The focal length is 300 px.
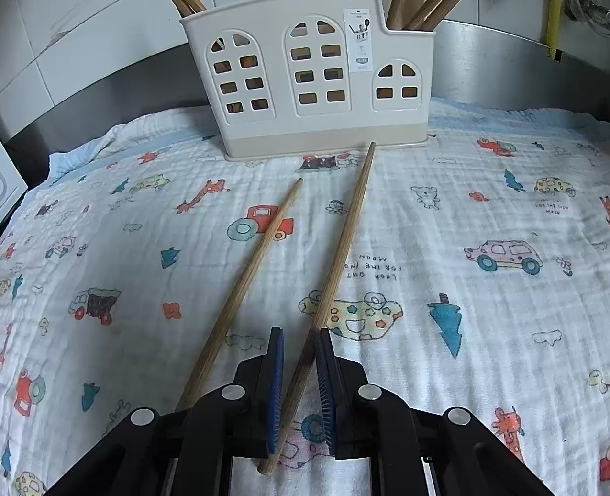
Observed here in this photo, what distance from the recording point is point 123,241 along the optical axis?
0.671ft

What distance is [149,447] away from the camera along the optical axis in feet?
0.17

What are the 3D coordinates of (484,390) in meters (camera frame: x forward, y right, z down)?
(0.103, 0.082, 0.063)

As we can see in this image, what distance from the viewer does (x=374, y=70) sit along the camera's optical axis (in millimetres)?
191

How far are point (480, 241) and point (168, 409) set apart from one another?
0.20 metres

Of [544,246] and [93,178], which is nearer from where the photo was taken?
[544,246]

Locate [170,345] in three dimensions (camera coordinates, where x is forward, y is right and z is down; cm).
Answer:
(14.0, -7.2, 5.2)

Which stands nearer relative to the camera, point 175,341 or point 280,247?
point 175,341

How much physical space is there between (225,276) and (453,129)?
263 millimetres

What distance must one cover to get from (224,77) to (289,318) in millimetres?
188

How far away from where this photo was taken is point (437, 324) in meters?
0.13

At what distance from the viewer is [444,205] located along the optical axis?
187mm

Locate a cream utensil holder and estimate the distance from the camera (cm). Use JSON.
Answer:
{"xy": [306, 76], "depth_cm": 19.7}

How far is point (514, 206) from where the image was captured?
7.00 inches

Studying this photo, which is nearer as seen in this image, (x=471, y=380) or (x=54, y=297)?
(x=471, y=380)

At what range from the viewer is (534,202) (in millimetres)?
178

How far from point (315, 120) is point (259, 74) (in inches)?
2.35

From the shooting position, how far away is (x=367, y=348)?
12.7 cm
